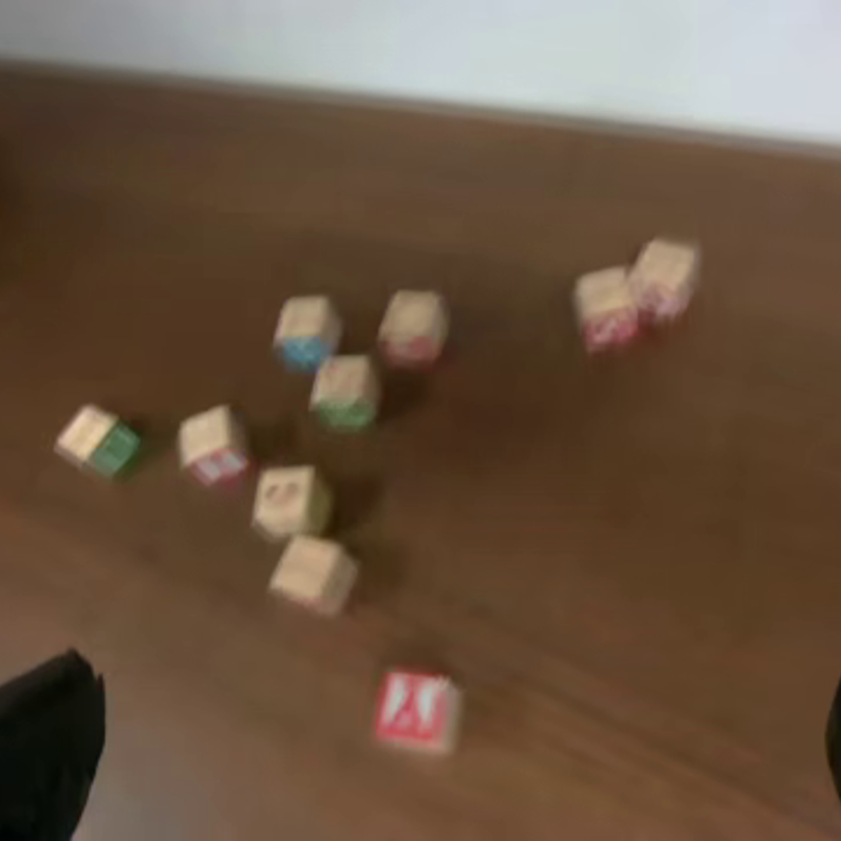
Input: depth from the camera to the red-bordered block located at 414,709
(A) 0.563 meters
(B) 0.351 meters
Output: (B) 0.351 meters
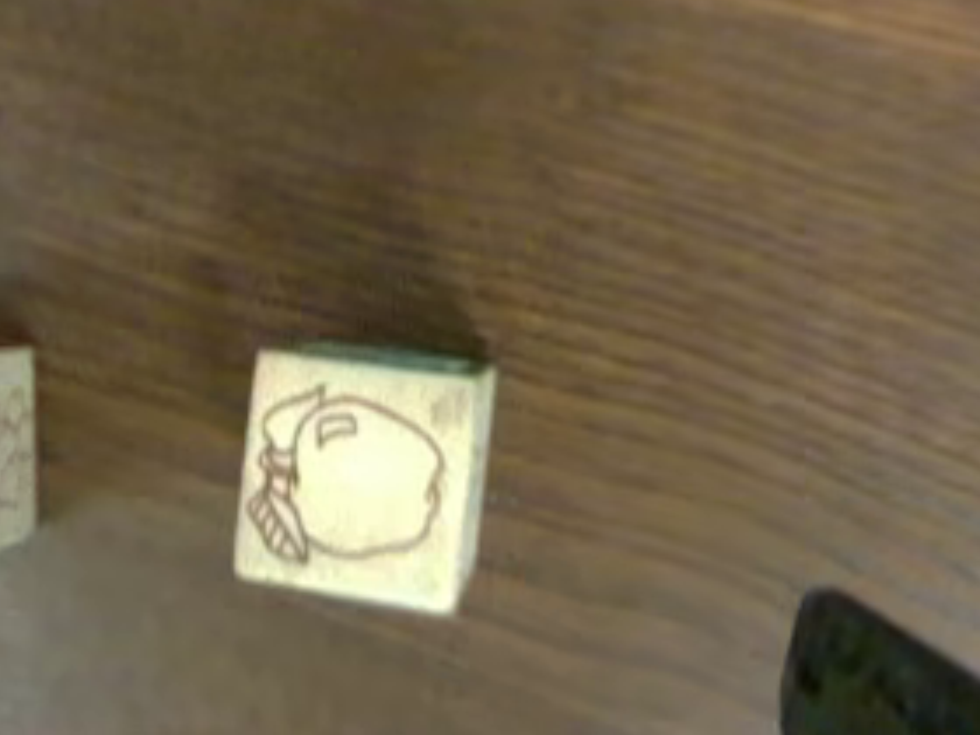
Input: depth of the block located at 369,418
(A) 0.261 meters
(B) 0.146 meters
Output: (B) 0.146 meters
